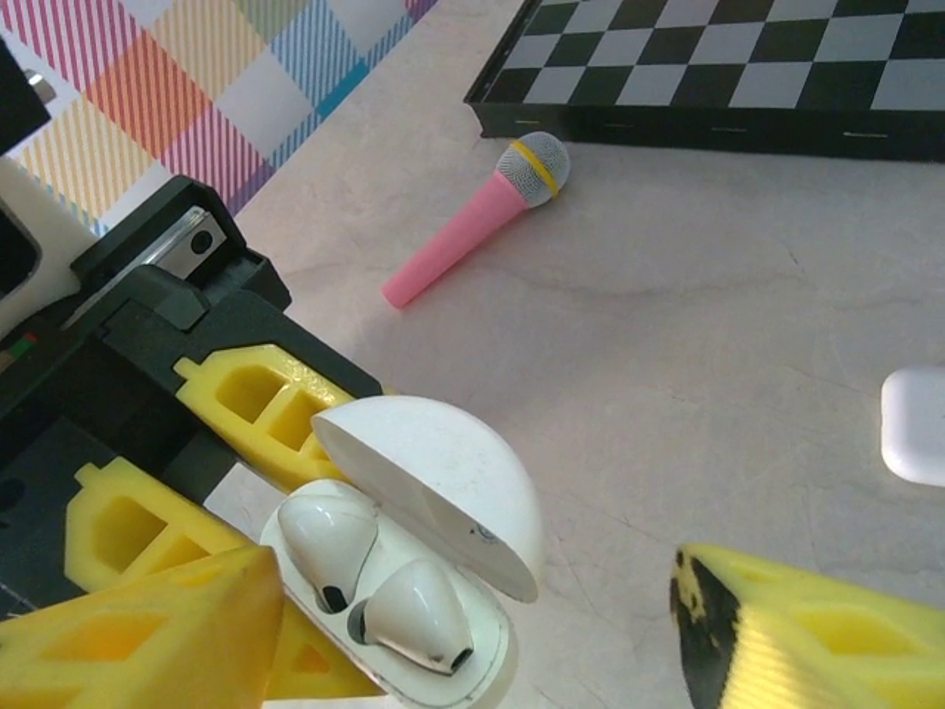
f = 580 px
If you push the pink microphone sideways from its left side, as seen from the camera, does it move away from the gripper or toward the gripper?
[A] away from the gripper [B] toward the gripper
[A] away from the gripper
Suppose the wrist-camera picture is spun 180 degrees. Of the small white earbud near [415, 616] or the pink microphone, which ends up closer to the image's bottom?
[A] the small white earbud [B] the pink microphone
[B] the pink microphone
Scanning the camera image from right to left, does the pink microphone show up earlier than the gripper?
[A] no [B] yes
[B] yes
Assuming the small white earbud near [415, 616] and the pink microphone were identical in real size, which would cover more pixels, the small white earbud near [415, 616] or the pink microphone?
[A] the pink microphone [B] the small white earbud
[B] the small white earbud
If the true camera distance of the small white earbud near [415, 616] were mistakenly recorded as the distance of the pink microphone, would the recorded value for the pink microphone be too high or too low?
[A] too high [B] too low
[B] too low
